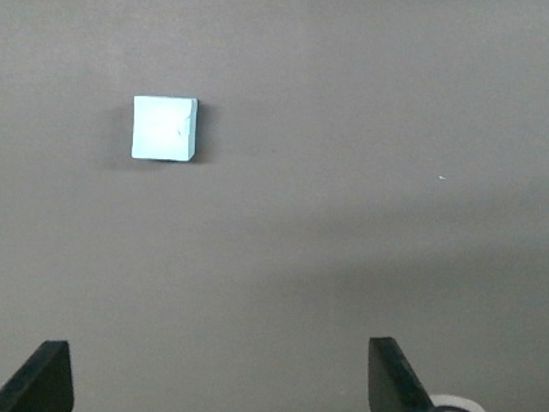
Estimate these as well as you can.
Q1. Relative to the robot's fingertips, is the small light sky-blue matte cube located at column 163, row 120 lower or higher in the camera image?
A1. Higher.

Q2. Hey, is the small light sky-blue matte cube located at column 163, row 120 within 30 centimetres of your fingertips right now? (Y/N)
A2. N.

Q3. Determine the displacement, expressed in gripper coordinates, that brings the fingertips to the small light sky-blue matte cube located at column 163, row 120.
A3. 8.1 centimetres left, 9.0 centimetres up, 35.9 centimetres forward.

